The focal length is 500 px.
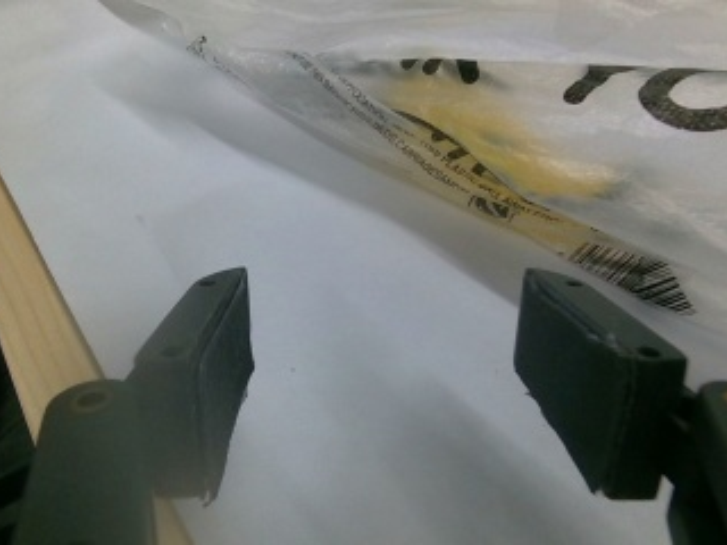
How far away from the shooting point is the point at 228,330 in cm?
8.2

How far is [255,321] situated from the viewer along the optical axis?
0.522 ft

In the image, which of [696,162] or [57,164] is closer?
[696,162]

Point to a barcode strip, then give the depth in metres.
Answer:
(634, 273), 0.148 metres

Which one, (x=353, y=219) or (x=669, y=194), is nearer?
(x=669, y=194)

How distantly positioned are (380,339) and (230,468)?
56 millimetres

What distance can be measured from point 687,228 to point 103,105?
258 mm

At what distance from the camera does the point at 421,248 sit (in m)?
0.172

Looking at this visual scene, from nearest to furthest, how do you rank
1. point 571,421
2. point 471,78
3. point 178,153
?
1. point 571,421
2. point 471,78
3. point 178,153

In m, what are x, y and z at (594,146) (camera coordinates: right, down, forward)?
(0.061, -0.034, 0.135)

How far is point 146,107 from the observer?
9.53 inches

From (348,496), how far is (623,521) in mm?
64

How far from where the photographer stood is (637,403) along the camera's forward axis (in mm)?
71

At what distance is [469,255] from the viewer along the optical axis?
0.168 metres

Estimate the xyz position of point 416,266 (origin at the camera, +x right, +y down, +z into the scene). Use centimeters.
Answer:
(1.8, -0.2, 16.7)

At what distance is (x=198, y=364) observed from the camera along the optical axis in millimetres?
67

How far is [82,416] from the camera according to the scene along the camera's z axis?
5.9 centimetres

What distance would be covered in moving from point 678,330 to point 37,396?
19.5cm
